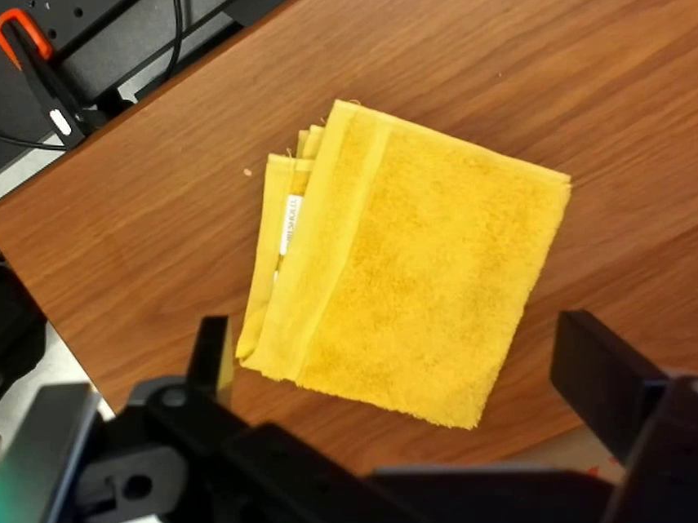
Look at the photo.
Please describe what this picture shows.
A folded cloth lies on a wood-grain surface between the dark jaws of a gripper, with black equipment and cables visible in the upper left corner.

Tell me how far into the scene the table seen at (137, 242) sits, measured from the camera.
41.9 cm.

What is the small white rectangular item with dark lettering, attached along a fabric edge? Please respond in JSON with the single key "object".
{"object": "tag"}

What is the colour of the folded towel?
Yellow

What's the distance to the point at (534, 69) from the camera position?
38.3 cm.

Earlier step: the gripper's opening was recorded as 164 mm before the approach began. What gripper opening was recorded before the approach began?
164 mm

Work out how far the point at (546, 445) is from the camera's viewpoint.
45.5 cm.

Which is farther out, the point at (39, 432) or the towel seen at (415, 259)?
The towel seen at (415, 259).

